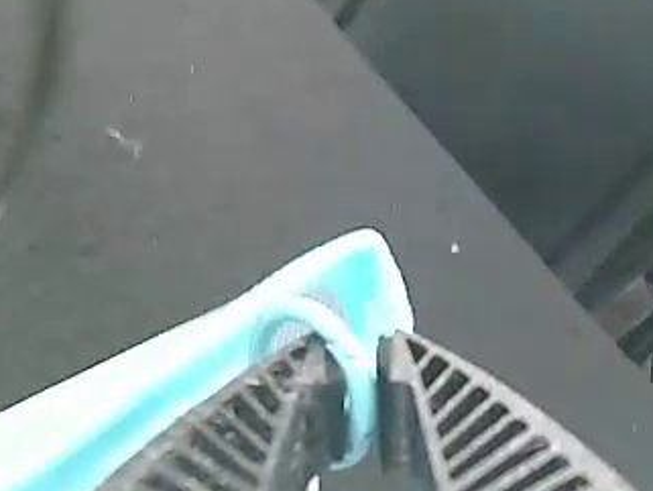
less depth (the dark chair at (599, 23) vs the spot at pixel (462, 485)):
The spot at pixel (462, 485)
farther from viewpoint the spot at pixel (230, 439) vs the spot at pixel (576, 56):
The spot at pixel (576, 56)
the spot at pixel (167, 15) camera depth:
544 mm
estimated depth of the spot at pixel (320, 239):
473 mm
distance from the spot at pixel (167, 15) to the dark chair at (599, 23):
334 mm
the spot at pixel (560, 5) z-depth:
693 mm
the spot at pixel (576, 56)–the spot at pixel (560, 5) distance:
43 mm
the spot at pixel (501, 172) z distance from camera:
813 mm
